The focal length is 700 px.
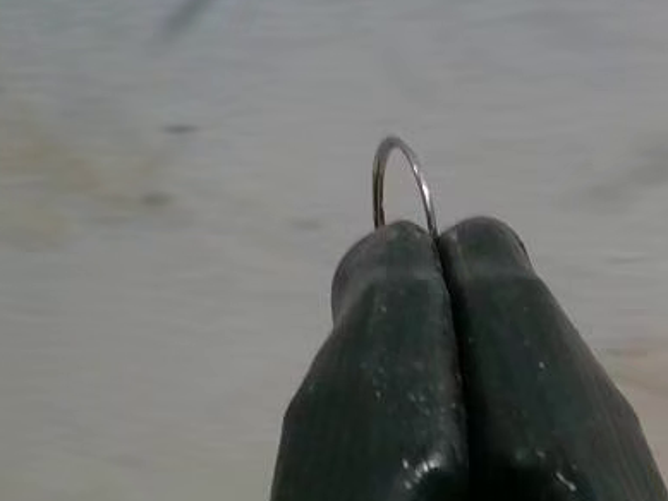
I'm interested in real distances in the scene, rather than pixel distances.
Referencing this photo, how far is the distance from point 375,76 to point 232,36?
43 mm

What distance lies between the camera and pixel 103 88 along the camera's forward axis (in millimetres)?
214

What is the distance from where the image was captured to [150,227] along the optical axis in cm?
22.4

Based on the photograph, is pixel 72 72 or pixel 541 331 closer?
pixel 541 331

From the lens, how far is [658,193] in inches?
7.65

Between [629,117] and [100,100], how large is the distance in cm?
15.7

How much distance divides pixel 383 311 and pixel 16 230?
7.79 inches

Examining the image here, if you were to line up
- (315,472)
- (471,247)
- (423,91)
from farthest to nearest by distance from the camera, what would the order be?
1. (423,91)
2. (471,247)
3. (315,472)

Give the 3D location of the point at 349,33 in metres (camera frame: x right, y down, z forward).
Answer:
(0.005, -0.061, 0.194)

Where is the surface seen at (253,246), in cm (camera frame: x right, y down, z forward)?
(-2.5, -0.1, 21.8)

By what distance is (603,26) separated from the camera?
0.18 metres

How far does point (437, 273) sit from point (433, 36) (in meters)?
0.13

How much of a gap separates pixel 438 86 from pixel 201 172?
0.08 meters

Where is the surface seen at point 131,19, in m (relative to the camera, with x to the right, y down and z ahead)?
(-0.059, -0.068, 0.205)

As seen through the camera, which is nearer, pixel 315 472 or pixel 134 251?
pixel 315 472

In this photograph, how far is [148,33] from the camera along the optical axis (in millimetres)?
206

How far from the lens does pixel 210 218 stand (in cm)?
21.9

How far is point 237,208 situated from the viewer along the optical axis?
0.709ft

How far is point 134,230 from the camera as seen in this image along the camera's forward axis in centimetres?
22.5

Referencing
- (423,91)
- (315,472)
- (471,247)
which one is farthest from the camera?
(423,91)

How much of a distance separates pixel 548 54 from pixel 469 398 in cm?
14.9

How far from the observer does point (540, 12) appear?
7.25 inches
